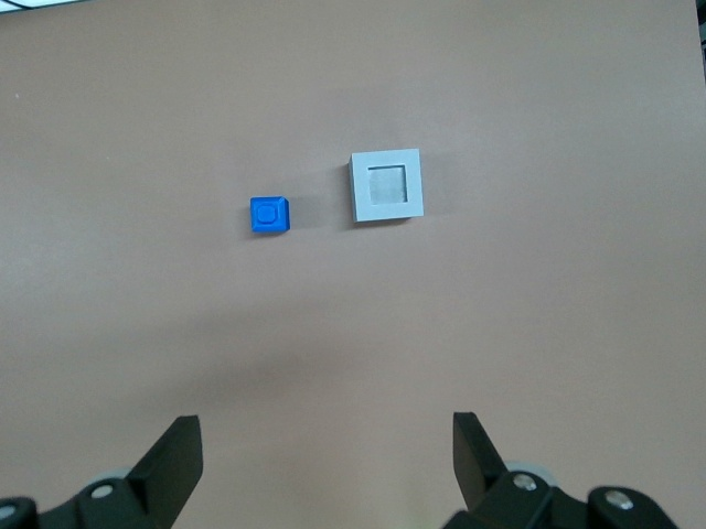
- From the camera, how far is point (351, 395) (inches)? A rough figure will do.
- 26 in
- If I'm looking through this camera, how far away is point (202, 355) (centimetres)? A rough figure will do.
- 65 cm
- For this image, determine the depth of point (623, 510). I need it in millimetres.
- 86 mm
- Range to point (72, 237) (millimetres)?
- 619 mm
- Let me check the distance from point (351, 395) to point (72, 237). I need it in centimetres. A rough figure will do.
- 48 cm
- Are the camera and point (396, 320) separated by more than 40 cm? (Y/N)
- Y
